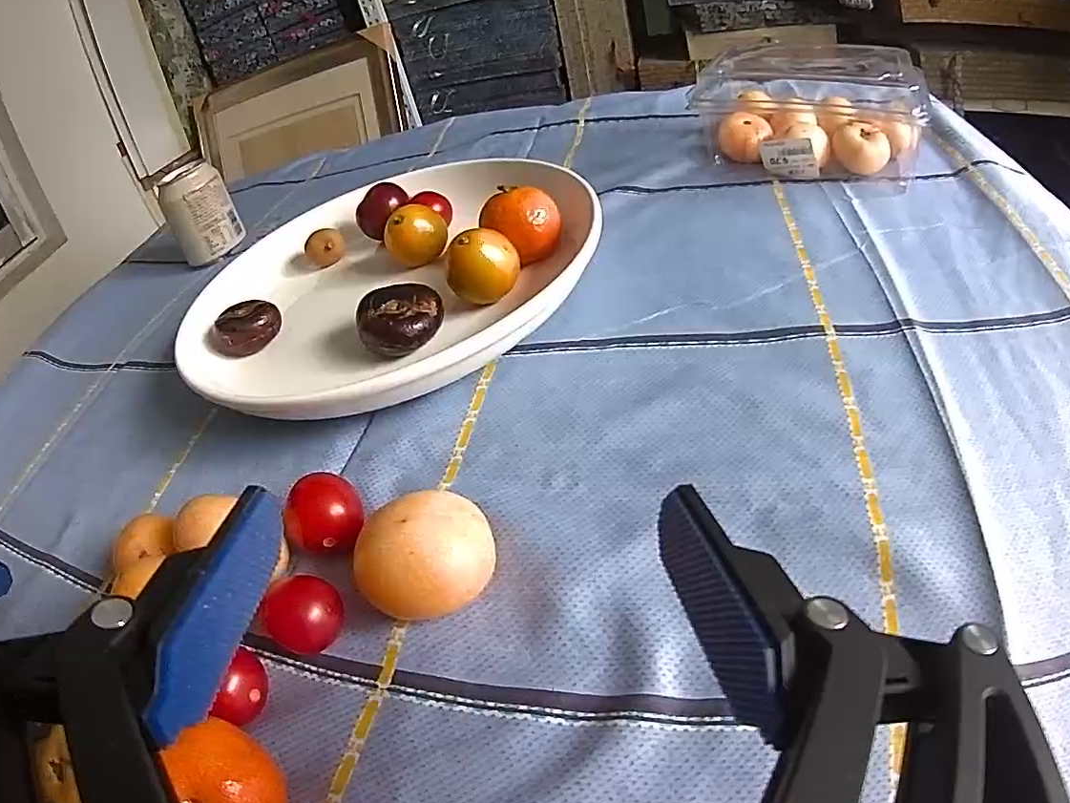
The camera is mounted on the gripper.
Question: Suppose the lens faces south horizontally: is the white plate at (315, 367) more to the west or east of the image centre?
[1] east [2] west
Answer: 1

Question: Scanning the photo bottom row first and moving up, which gets encountered earlier, the tomato at (321, 517) or the dark fruit at (400, 320)?
[1] the tomato [2] the dark fruit
Answer: 1

Question: In a 1x2 grid whose cells are indexed by decreasing x, which cell contains the white plate at (315, 367), column 1 or column 0?
[1] column 1 [2] column 0
Answer: 1

